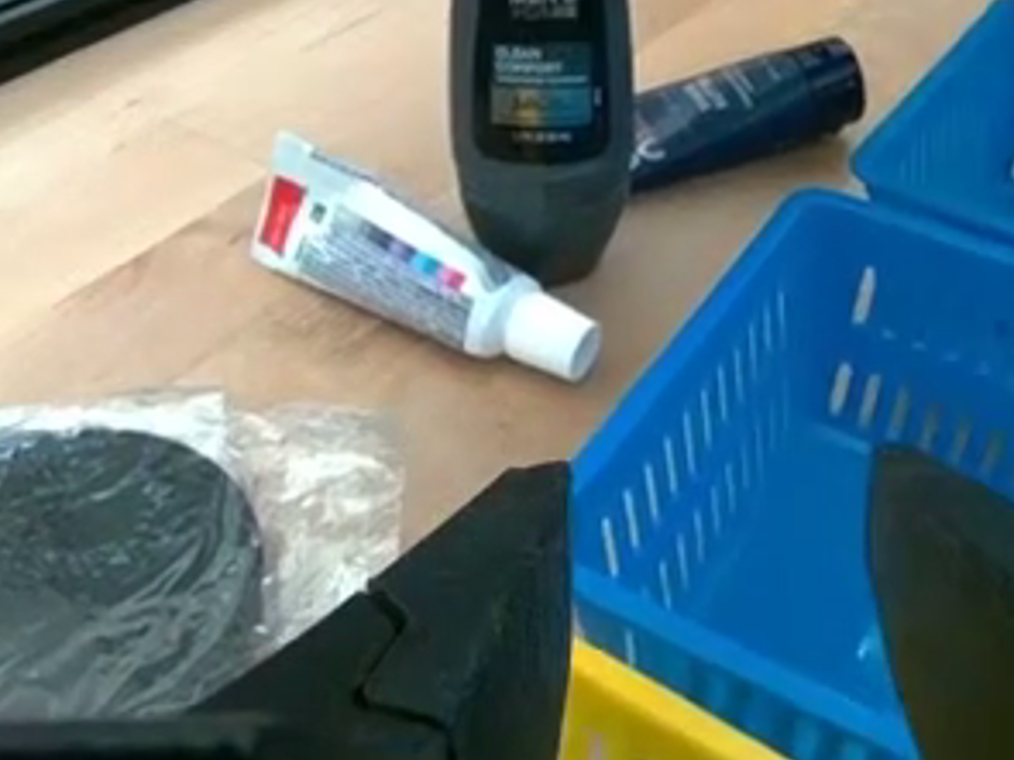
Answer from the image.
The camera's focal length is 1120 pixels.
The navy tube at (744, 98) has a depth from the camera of 33.5 cm.
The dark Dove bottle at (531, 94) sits 26.1 cm from the camera.
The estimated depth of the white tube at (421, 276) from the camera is 27.0 cm.
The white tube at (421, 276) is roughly 2.7 cm across.
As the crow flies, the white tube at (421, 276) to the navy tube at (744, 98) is 12.1 cm.
